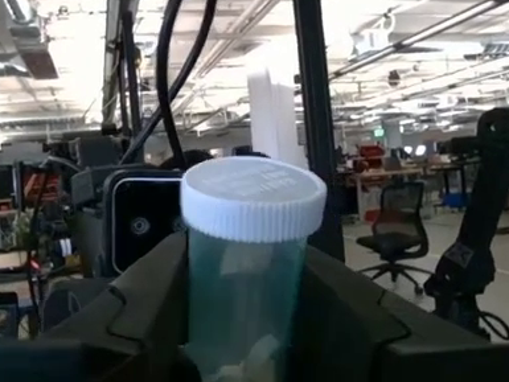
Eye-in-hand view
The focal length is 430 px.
What distance lies between the teal-green medicine bottle located at (250, 272) and the tips of the gripper in centimetres? Answer: 2.7 cm
